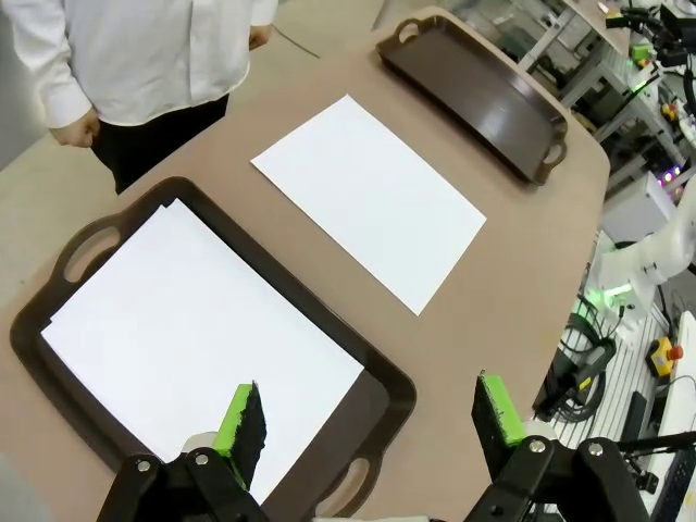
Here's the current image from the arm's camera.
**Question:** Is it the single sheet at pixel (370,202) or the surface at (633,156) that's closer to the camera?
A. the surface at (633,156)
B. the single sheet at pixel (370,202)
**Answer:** B. the single sheet at pixel (370,202)

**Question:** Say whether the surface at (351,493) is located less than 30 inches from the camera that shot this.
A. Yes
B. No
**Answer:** A. Yes

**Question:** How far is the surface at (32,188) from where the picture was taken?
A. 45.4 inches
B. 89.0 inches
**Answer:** A. 45.4 inches

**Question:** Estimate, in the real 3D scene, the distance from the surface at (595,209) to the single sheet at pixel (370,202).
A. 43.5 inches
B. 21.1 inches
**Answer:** B. 21.1 inches

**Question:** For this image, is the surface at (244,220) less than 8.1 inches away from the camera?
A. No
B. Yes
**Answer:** A. No

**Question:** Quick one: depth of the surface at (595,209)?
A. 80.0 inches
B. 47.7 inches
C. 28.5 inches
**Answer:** C. 28.5 inches

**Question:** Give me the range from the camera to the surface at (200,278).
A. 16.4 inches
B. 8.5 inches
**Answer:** A. 16.4 inches

